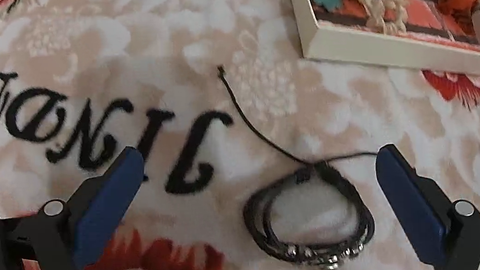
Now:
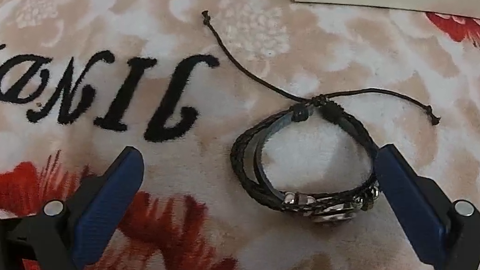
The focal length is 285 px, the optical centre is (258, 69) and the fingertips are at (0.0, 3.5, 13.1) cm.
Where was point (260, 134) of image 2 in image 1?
[268, 194]
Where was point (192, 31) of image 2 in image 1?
[207, 84]
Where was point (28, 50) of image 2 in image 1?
[41, 84]
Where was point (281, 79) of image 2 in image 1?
[287, 140]
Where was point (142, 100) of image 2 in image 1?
[161, 151]
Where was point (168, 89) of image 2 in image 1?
[186, 143]
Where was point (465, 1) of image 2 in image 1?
[459, 60]
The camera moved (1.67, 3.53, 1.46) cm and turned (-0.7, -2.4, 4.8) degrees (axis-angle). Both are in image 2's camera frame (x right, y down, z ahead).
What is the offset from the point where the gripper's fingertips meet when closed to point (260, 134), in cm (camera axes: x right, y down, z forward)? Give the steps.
In image 1: (268, 194)
Lens distortion: too large to triangulate
Depth ≈ 13.2 cm
Right of the camera = (x − centre x) × depth / focal length = (260 − 258) × 13.2 / 285 = 0.1 cm
Down from the camera = (y − centre y) × depth / focal length = (134 − 69) × 13.2 / 285 = 3.0 cm
Offset = (right, down, depth) − fingertips = (0.1, 3.0, 13.2) − (0.0, 3.5, 13.1) = (0.1, -0.5, 0.1) cm
Between the fingers? yes
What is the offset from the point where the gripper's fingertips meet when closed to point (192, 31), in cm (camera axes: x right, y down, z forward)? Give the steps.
In image 1: (207, 84)
Lens distortion: small
Without the rotation = (207, 84) rotated by (0.7, 2.4, -4.8) degrees = (221, 84)
Parallax in y = 84 − 31 = 53 px
Pixels from centre = 84 − 69 = 15 px
Depth = (focal length × move down − pixels from centre × move ahead) / parallax = (285 × 3.53 − 15 × 1.46) / 53 = (1006.05 − 21.9) / 53 = 984.15 / 53 = 18.6 cm
Right of the camera = (x − centre x) × depth / focal length = (192 − 258) × 18.6 / 285 = -4.3 cm
Down from the camera = (y − centre y) × depth / focal length = (31 − 69) × 18.6 / 285 = -2.5 cm
Offset = (right, down, depth) − fingertips = (-4.3, -2.5, 18.6) − (0.0, 3.5, 13.1) = (-4.3, -6.0, 5.5) cm
Between the fingers? no
